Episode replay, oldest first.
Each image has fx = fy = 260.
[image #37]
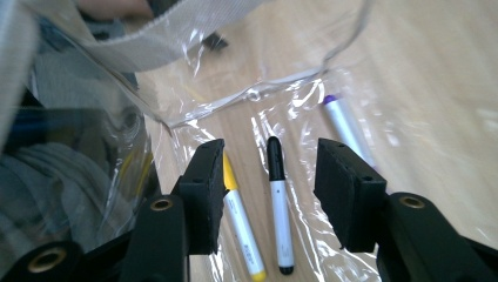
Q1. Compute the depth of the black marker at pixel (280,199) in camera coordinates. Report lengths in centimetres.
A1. 25.4

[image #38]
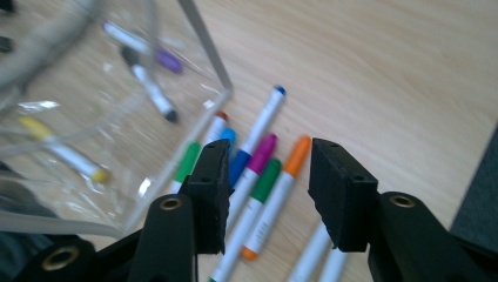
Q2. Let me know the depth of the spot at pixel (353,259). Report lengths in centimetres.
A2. 23.7

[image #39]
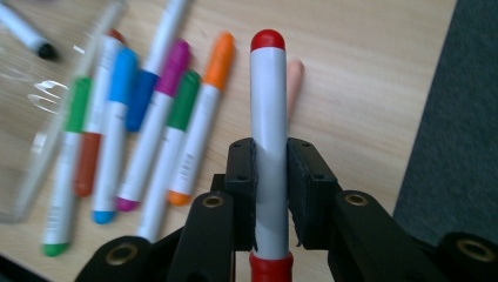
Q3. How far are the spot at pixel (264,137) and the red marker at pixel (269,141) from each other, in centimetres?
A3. 0.3

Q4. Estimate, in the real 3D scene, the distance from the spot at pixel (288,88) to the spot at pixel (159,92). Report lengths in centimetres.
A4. 9.7

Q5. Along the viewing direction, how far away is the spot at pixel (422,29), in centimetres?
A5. 19.8

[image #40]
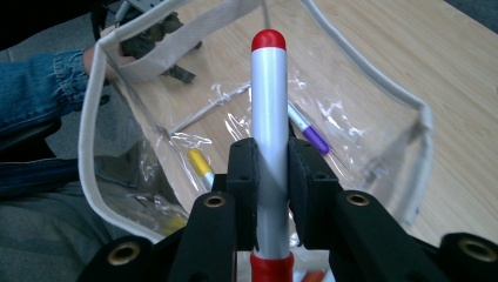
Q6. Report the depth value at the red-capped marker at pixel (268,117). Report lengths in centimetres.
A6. 10.8

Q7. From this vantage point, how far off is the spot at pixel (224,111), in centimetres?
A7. 41.5

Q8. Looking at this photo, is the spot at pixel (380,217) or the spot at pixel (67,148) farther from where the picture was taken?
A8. spot at pixel (67,148)

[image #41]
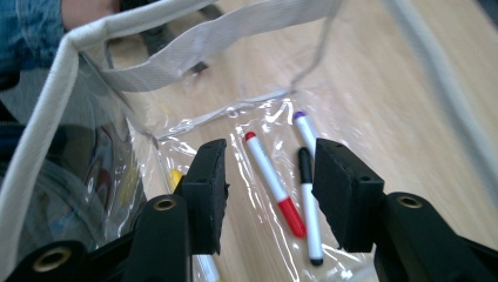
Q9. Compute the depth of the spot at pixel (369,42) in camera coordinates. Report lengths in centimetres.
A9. 39.5

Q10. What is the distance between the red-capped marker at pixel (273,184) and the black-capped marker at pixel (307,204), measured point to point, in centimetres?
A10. 4.7

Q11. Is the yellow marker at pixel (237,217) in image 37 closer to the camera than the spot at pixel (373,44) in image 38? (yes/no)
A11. yes

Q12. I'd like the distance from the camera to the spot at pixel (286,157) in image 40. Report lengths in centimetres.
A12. 10.8

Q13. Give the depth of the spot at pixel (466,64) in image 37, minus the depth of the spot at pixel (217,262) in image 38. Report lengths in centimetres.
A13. 6.2

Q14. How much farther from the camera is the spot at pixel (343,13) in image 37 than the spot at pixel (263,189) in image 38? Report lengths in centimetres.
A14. 7.4

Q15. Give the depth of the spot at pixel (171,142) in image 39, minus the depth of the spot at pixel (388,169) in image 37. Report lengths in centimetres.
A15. -9.0

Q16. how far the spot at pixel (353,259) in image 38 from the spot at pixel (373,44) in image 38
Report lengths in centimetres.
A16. 25.5

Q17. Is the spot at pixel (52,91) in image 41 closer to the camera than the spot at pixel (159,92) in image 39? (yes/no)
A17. yes

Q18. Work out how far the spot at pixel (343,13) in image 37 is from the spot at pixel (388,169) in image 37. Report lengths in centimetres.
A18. 20.4

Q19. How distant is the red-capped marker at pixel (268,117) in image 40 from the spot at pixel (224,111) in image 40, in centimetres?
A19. 31.3

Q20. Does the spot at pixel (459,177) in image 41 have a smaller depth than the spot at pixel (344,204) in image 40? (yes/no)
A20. no

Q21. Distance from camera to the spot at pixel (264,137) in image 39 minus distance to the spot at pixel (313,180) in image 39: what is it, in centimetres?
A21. 3.0

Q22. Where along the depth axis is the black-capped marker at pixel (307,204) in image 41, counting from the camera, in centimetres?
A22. 29.7

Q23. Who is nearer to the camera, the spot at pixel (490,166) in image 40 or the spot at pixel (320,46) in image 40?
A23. spot at pixel (490,166) in image 40

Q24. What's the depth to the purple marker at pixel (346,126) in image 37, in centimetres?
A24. 27.2

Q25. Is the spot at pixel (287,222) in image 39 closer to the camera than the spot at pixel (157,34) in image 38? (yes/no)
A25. yes

